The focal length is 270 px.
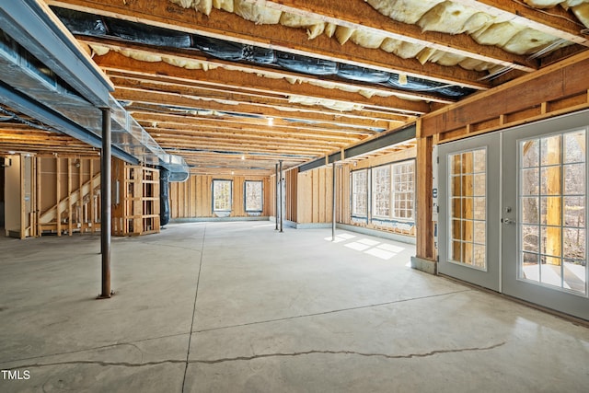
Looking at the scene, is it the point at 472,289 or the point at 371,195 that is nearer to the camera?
the point at 472,289

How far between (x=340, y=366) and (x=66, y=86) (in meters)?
3.49

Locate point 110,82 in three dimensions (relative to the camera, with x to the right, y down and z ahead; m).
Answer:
(-1.96, -1.22, 2.84)

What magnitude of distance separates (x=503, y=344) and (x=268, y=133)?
4774 mm

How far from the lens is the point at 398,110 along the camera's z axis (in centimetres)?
391

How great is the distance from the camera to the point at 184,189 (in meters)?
12.6

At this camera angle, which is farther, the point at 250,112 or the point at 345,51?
the point at 250,112

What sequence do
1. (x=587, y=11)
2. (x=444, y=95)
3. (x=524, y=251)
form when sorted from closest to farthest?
(x=587, y=11) < (x=524, y=251) < (x=444, y=95)

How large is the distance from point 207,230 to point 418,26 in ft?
28.2

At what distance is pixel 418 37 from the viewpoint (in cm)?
212

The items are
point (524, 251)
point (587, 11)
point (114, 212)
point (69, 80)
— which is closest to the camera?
point (587, 11)

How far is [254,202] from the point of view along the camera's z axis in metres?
13.8

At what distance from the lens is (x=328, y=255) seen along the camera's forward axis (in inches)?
203

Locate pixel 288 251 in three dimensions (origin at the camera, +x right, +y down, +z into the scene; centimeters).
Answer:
(-12, 114, 550)

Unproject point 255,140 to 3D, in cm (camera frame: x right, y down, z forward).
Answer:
(-88, -126, 599)

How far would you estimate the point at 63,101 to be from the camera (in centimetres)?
280

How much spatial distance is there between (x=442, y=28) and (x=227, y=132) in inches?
159

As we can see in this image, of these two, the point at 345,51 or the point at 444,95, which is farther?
the point at 444,95

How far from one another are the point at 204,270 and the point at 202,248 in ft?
6.05

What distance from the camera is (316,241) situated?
6.90 meters

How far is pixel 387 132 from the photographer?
5023 mm

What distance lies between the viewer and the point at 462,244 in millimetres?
3578

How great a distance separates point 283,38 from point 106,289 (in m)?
3.15
